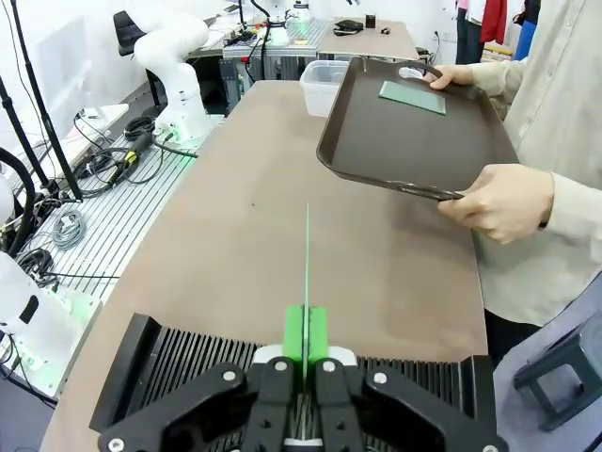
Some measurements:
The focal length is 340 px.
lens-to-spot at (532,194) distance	29.6 centimeters
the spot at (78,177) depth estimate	96.2 centimeters
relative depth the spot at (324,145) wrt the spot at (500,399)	-69.0 centimeters
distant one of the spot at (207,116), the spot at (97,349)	the spot at (207,116)
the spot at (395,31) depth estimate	203.9 centimeters
